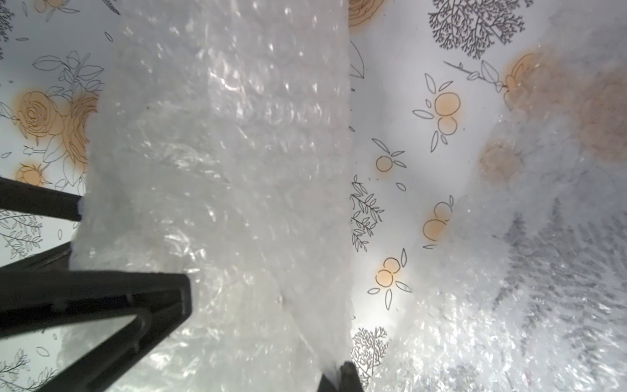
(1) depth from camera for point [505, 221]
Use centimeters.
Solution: 14.1 cm
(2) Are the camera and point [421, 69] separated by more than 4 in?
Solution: Yep
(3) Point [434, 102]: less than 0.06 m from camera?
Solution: Nope
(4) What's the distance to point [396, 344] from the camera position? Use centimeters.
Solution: 15.4 cm
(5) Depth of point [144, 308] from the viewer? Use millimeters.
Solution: 82 mm
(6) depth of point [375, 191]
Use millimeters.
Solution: 155 mm
